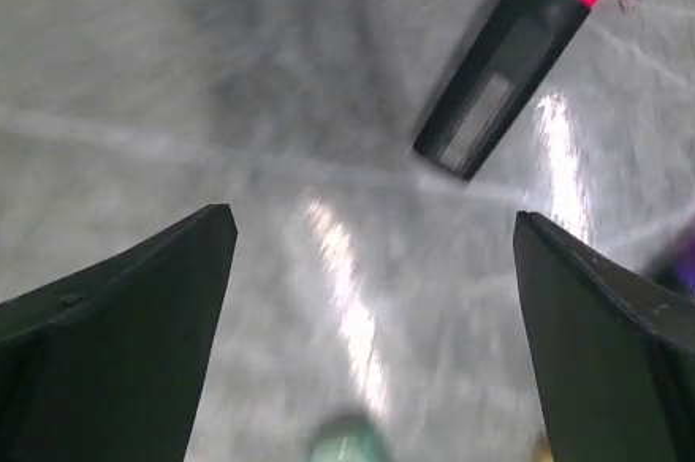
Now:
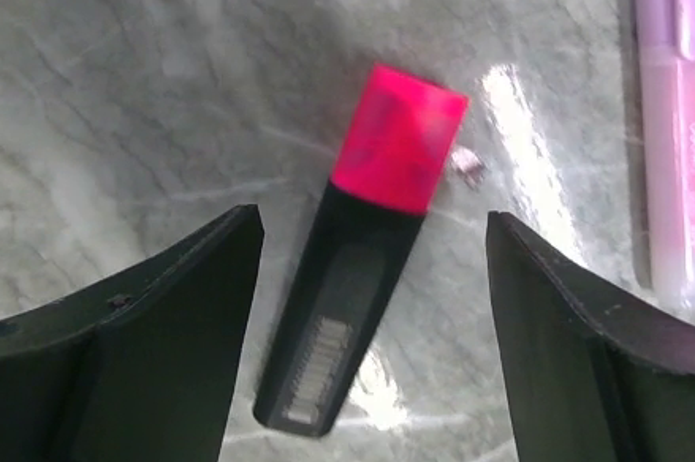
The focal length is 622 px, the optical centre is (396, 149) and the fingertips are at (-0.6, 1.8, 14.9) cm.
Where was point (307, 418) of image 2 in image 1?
[457, 159]
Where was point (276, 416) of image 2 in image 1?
[433, 152]
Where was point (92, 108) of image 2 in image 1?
out of view
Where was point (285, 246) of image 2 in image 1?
[467, 22]
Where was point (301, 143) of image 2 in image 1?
out of view
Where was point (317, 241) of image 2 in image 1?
[501, 13]
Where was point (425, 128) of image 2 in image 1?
out of view
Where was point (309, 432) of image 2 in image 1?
[454, 174]
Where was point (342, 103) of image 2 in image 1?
out of view
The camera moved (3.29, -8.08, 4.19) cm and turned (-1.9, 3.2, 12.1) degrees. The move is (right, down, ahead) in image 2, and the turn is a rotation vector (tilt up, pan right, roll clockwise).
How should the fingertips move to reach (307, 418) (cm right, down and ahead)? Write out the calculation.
Match in image 1: (457, 159)
Lens distortion: small
Corrected for the turn = (457, 159) rotated by (1.9, -3.2, -12.1) degrees = (421, 129)
Shift in y = 129 - 418 = -289 px
Pixels from centre = 129 - 149 = -20 px
Depth = (focal length * move down - pixels from centre * move ahead) / shift = (622 * (-8.08) - (-20) * 4.19) / (-289) = (-5025.76 - (-83.8)) / (-289) = -4941.96 / (-289) = 17.1 cm
Right of the camera = (x - centre x) * depth / focal length = (307 - 396) * 17.1 / 622 = -2.4 cm
Down from the camera = (y - centre y) * depth / focal length = (418 - 149) * 17.1 / 622 = 7.4 cm
From the fingertips = (right, down, depth) - fingertips = (-2.4, 7.4, 17.1) - (-0.6, 1.8, 14.9) = (-1.8, 5.6, 2.2) cm
Would the fingertips close on that exact spot? no
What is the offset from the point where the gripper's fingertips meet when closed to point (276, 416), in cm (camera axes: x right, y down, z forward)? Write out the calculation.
Match in image 1: (433, 152)
Lens distortion: small
Corrected for the turn = (433, 152) rotated by (1.9, -3.2, -12.1) degrees = (396, 127)
Shift in y = 127 - 416 = -289 px
Pixels from centre = 127 - 149 = -22 px
Depth = (focal length * move down - pixels from centre * move ahead) / shift = (622 * (-8.08) - (-22) * 4.19) / (-289) = (-5025.76 - (-92.18)) / (-289) = -4933.58 / (-289) = 17.1 cm
Right of the camera = (x - centre x) * depth / focal length = (276 - 396) * 17.1 / 622 = -3.3 cm
Down from the camera = (y - centre y) * depth / focal length = (416 - 149) * 17.1 / 622 = 7.3 cm
From the fingertips = (right, down, depth) - fingertips = (-3.3, 7.3, 17.1) - (-0.6, 1.8, 14.9) = (-2.7, 5.5, 2.2) cm
Would the fingertips close on that exact spot? no
